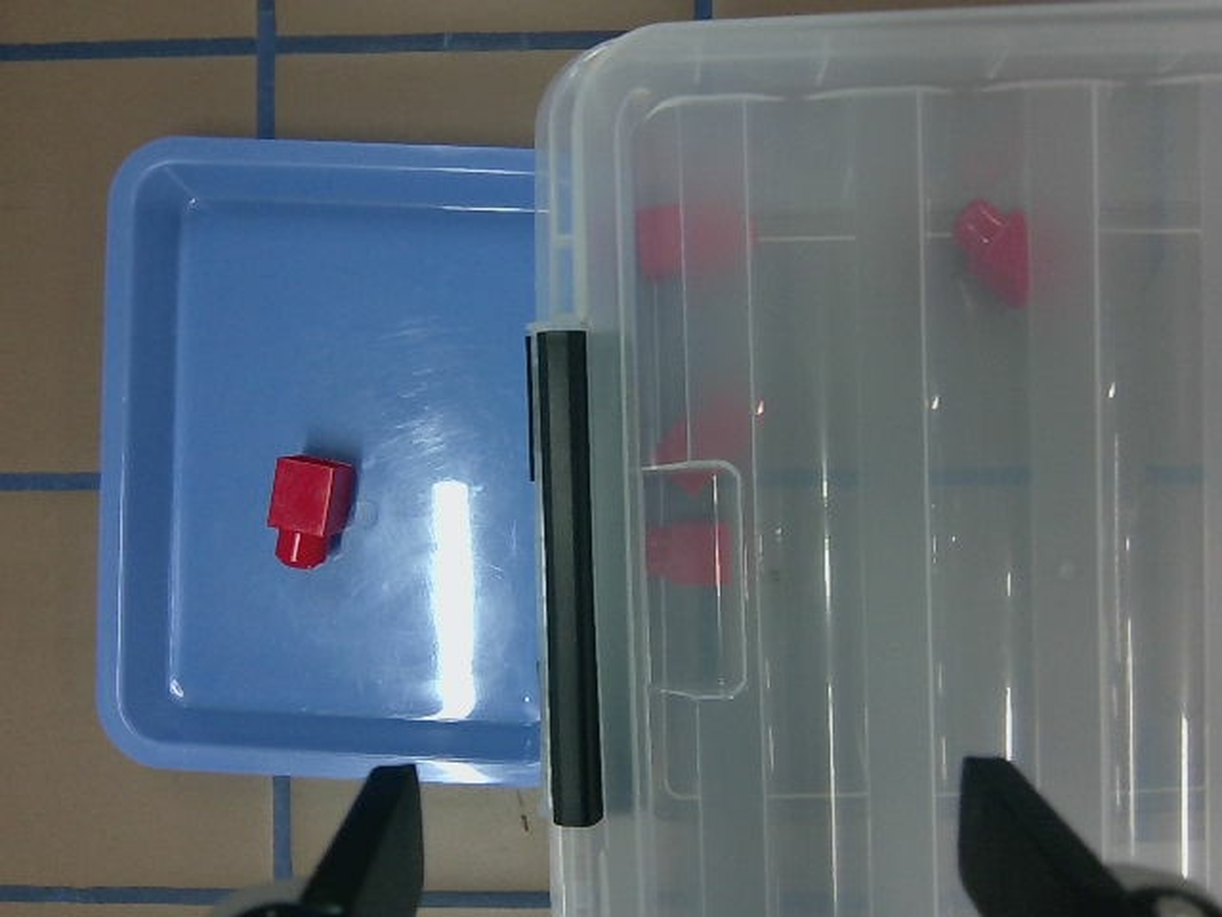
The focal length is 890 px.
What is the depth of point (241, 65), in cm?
48.4
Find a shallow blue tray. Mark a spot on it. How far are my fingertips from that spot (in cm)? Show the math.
Where the fingertips would meet: at (684, 779), depth ~ 16.0 cm
Shallow blue tray: at (316, 297), depth ~ 48.5 cm
Ahead = object depth - fingertip depth = 48.5 - 16.0 = 32.5 cm
Right of the fingertips ~ -17.7 cm
Down from the fingertips ~ -14.8 cm
Total distance = sqrt(ahead**2 + right**2 + down**2) = sqrt(32.5**2 + (-17.7)**2 + (-14.8)**2) = 39.9 cm
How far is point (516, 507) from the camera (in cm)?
48.7
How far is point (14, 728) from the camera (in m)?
0.499
